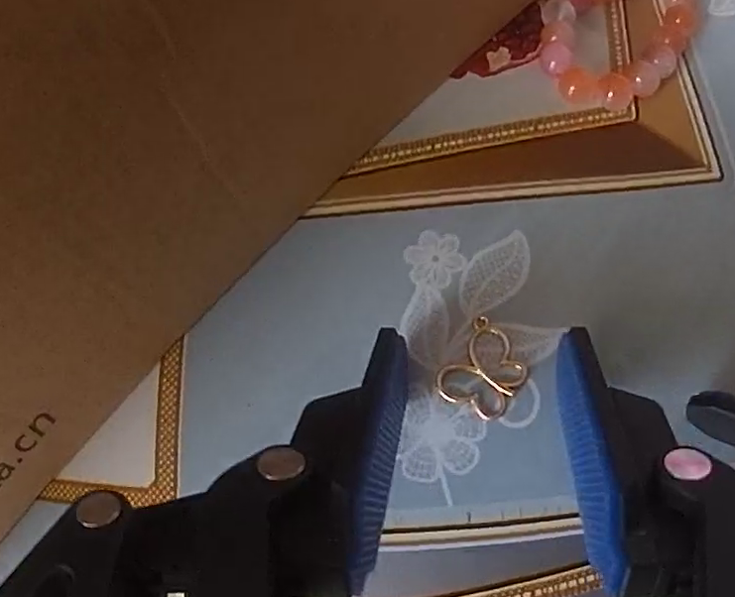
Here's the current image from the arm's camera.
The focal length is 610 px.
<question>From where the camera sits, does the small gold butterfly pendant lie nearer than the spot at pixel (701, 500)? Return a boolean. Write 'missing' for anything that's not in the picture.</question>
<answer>False.</answer>
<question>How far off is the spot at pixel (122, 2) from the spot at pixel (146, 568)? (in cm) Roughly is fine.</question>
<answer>8</answer>
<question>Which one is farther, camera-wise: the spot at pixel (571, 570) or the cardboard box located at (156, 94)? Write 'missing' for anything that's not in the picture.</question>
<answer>spot at pixel (571, 570)</answer>
